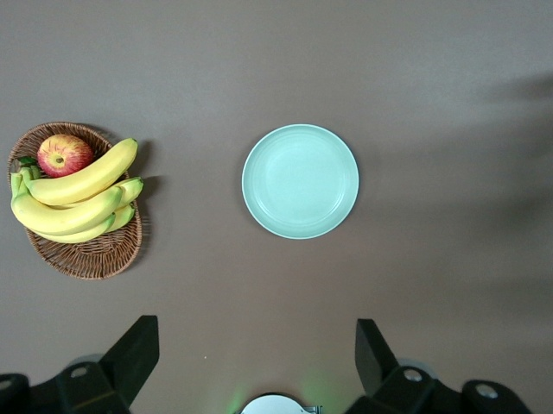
Question: how do i move the hand so it points straight at the round pale mint-green shallow plate at (x=300, y=174), left/right and up/down
Options: 4.6 cm to the right / 8.8 cm down | 4.6 cm to the left / 8.8 cm up | 4.6 cm to the right / 8.8 cm up | 4.6 cm to the left / 8.8 cm down
Answer: 4.6 cm to the right / 8.8 cm up

Question: Would the hand remain short of the round pale mint-green shallow plate at (x=300, y=174) following a 84 cm forward move along its axis?
Options: No | Yes
Answer: No

